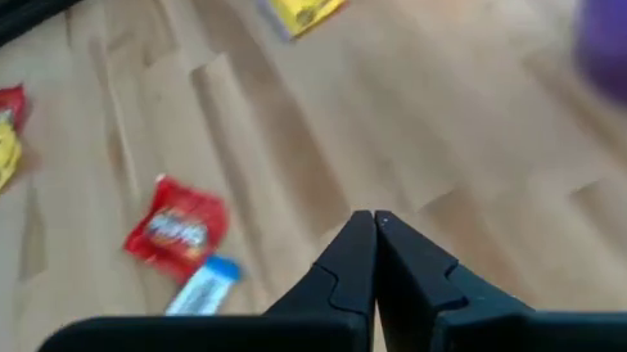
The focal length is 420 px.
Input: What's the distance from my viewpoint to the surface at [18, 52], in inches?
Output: 21.6 in
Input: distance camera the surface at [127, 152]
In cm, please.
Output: 42.1 cm
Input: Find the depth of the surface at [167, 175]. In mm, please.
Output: 394 mm
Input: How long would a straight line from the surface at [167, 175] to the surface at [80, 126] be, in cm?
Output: 14.1 cm
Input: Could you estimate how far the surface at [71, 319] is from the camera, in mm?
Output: 365 mm
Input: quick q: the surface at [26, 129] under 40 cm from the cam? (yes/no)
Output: no
